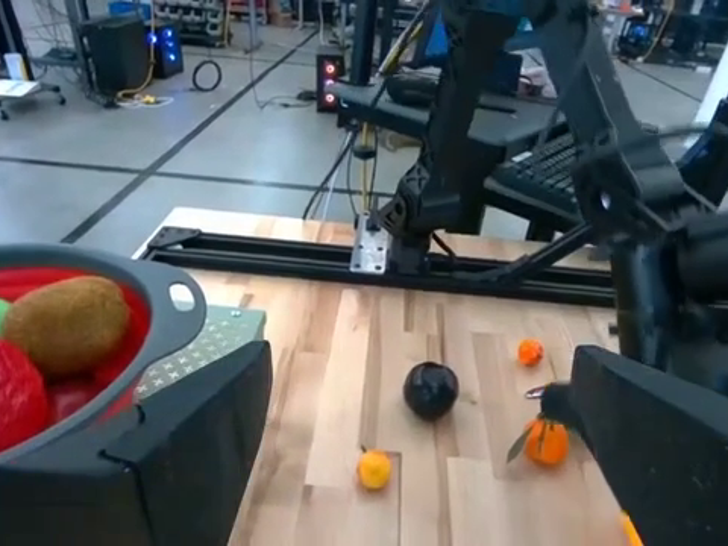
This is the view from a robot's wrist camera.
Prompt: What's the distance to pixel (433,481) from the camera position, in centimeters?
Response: 44.9 cm

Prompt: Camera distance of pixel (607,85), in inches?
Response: 15.6 in

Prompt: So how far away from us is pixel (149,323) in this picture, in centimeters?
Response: 29.7 cm

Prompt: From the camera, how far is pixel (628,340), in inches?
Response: 15.0 in

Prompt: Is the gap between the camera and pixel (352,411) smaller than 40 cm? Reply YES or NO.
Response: NO

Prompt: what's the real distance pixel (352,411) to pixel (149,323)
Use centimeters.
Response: 27.2 cm

